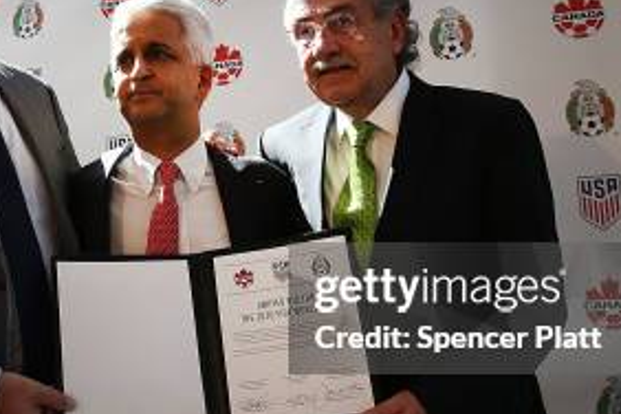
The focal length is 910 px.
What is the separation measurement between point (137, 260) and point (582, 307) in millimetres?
1378

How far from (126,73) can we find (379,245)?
0.58 m

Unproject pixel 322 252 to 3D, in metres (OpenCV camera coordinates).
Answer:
(0.02, 0.07, 1.56)

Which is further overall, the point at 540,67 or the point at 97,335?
the point at 540,67

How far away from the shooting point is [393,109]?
69.7 inches

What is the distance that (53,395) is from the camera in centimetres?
150

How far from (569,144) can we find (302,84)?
0.74 meters

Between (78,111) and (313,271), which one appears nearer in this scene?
(313,271)

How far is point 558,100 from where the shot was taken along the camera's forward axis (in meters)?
2.54

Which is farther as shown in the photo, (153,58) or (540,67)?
(540,67)

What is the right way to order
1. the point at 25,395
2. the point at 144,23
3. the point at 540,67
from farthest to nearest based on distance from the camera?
the point at 540,67
the point at 144,23
the point at 25,395

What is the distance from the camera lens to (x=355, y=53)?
69.9 inches

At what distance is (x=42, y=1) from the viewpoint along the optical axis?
2.93 meters

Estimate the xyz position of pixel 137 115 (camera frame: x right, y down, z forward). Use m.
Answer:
(-0.33, -0.17, 1.70)

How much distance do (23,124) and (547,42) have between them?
1.47 meters

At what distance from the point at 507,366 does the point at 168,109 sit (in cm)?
75

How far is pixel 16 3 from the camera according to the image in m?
2.95

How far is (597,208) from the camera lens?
2.52m

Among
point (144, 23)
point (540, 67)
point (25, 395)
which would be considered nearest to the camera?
point (25, 395)

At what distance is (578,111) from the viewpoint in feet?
8.31

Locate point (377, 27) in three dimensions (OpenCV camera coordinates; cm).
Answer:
(13, -35, 182)

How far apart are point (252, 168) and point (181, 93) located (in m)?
0.20

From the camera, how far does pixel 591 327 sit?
2511 millimetres
